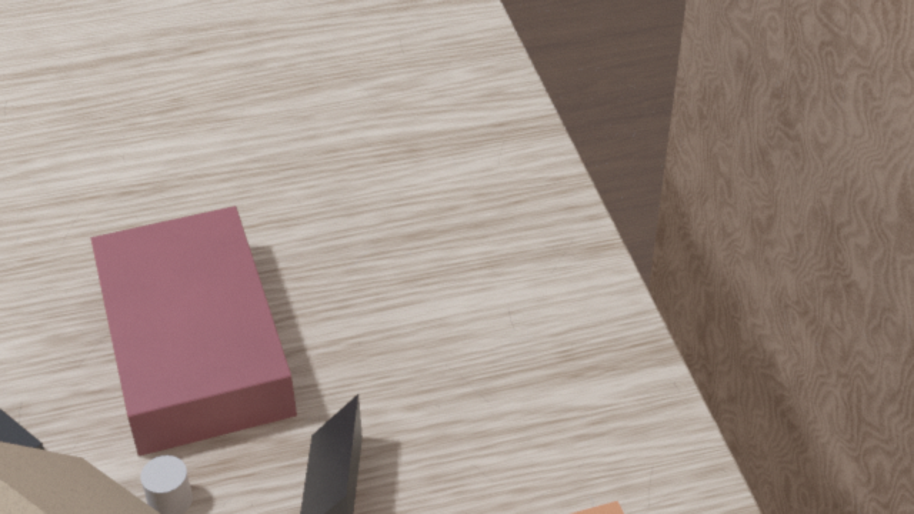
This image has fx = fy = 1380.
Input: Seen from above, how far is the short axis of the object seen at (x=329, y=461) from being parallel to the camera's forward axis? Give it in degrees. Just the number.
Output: 88
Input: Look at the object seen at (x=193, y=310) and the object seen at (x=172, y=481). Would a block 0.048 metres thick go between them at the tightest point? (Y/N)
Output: N
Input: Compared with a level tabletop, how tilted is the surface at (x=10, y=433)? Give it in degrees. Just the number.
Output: 0
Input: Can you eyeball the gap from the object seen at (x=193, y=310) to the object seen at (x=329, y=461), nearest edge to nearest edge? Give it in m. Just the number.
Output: 0.019
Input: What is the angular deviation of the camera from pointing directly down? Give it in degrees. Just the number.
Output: 46
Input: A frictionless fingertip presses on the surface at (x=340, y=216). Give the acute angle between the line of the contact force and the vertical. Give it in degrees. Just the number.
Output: 0
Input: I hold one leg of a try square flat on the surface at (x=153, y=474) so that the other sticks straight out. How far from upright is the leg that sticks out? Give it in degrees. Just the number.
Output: 0
